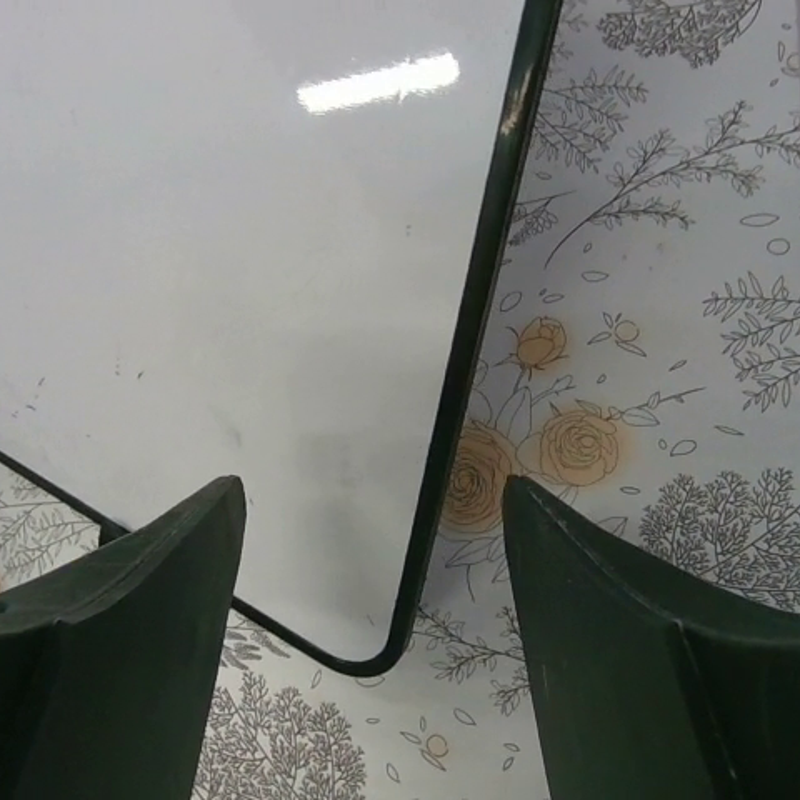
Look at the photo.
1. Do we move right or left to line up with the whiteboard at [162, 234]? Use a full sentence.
The side of the gripper that the whiteboard at [162, 234] is on is the left.
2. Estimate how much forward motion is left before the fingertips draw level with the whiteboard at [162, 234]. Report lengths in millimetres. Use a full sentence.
Ignoring sideways offset, the whiteboard at [162, 234] is ahead of the fingertips along the gripper's axis by 69 millimetres.
